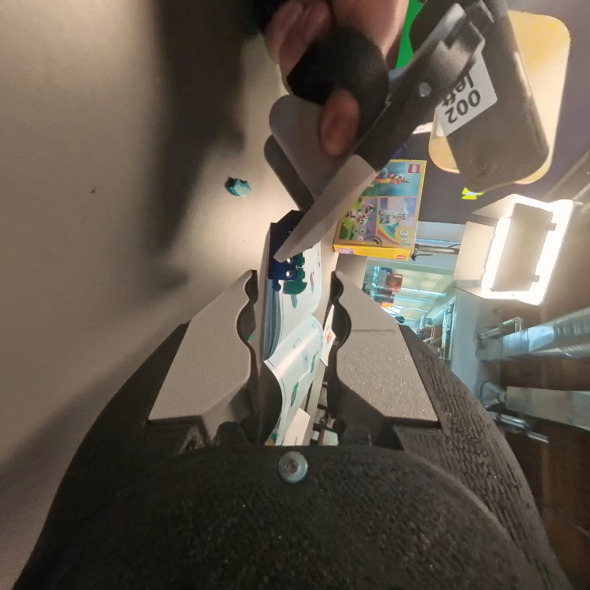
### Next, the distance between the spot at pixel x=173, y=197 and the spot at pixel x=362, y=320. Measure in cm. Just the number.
9.8

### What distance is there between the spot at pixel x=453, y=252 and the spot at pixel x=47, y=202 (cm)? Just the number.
91.9

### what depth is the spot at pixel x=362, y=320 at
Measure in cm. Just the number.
9.5

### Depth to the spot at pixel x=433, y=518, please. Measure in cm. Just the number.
4.3

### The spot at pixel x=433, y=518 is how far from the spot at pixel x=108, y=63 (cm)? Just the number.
14.6

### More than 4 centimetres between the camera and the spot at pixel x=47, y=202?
Yes

